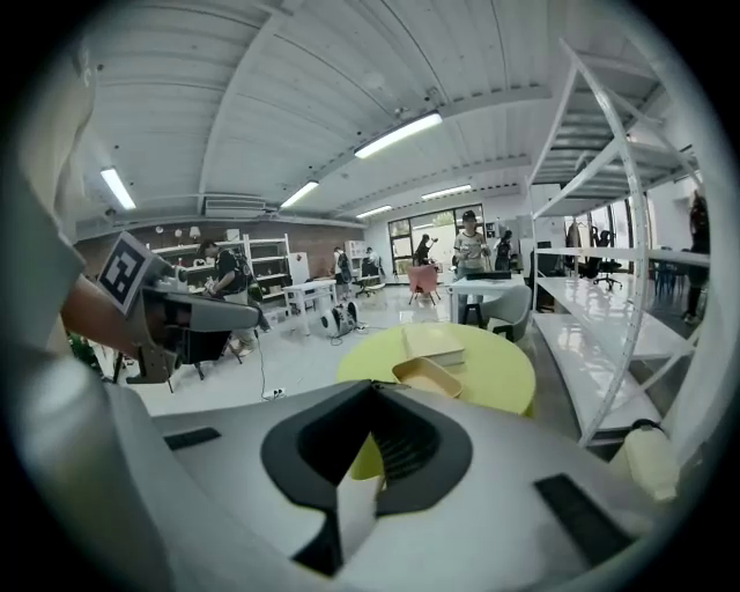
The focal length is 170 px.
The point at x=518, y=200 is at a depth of 3.5 metres.
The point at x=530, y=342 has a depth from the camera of 1.5 metres.
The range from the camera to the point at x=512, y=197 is 3.6 metres.
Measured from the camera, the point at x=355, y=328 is 2.8 metres away.
